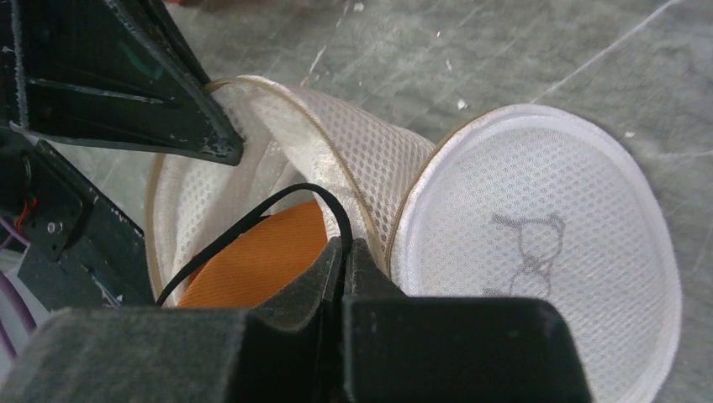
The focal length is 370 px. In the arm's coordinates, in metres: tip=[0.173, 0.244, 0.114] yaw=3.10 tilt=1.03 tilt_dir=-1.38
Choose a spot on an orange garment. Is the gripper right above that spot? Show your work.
Orange garment: at (273, 252)
Where the gripper would land: (410, 245)
Offset right in the picture: about -0.055 m
Offset up in the picture: about -0.003 m
Picture right, in the arm's axes = (cos(yaw), sin(yaw)) = (cos(3.10), sin(3.10)) = (-0.999, 0.042)
Picture up, in the arm's axes = (-sin(yaw), cos(yaw)) = (-0.042, -0.999)
Move = offset right * picture right + offset up * picture up = -0.055 * (-0.999, 0.042) + (-0.003) * (-0.042, -0.999) = (0.055, 0.001) m
Target = tip + move = (0.173, 0.244) + (0.055, 0.001) = (0.228, 0.245) m
Distance to move = sqrt(0.055^2 + 0.001^2) = 0.055 m
Lined up (within 0.02 m)? 0.055 >= 0.02, so no
